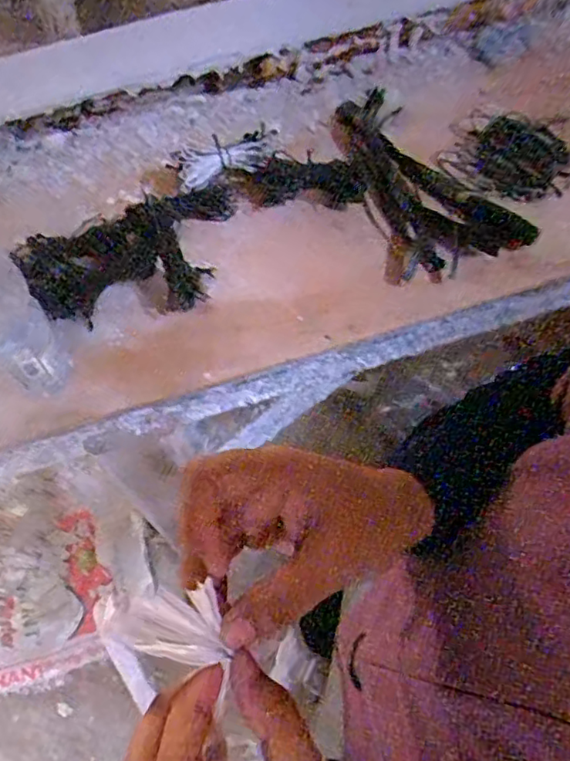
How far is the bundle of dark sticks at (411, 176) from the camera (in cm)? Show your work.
Edges: (374, 87), (453, 276)
Physical span ≈ 27.2 cm
Span in pixels = sqrt((453 - 374)^2 + (276 - 87)^2) = 205 px
Focal length ≈ 580 px
Distance from the camera = focal length * physical span / span in pixels = 580 * 27.2 / 205 = 77.0 cm
